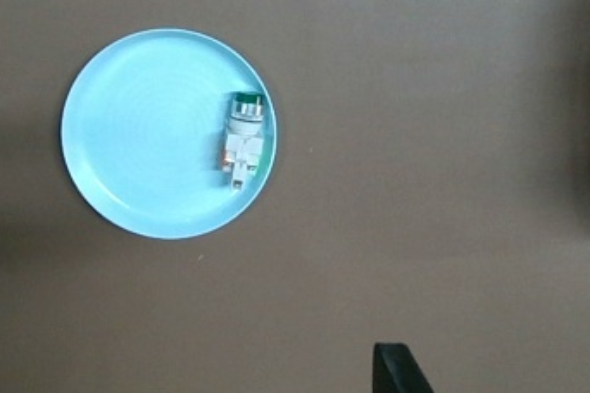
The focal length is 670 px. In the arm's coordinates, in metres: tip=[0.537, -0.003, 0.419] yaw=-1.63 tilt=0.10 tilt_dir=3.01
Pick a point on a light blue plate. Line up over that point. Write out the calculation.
Light blue plate: pixel (149, 106)
Spot straight below the gripper: (213, 91)
Error right in the picture ≈ -0.056 m
Error up in the picture ≈ -0.012 m
Picture right, in the arm's axes = (cos(yaw), sin(yaw)) = (cos(-1.63), sin(-1.63)) = (-0.059, -0.998)
Picture up, in the arm's axes = (-sin(yaw), cos(yaw)) = (0.998, -0.059)
Move = error right * picture right + error up * picture up = -0.056 * (-0.059, -0.998) + (-0.012) * (0.998, -0.059) = (-0.009, 0.057) m
Goal = tip + move = (0.537, -0.003) + (-0.009, 0.057) = (0.528, 0.054) m
Length of the move = sqrt((-0.009)^2 + 0.057^2) = 0.058 m
Already lined up (within 0.02 m)? 0.058 >= 0.02, so no
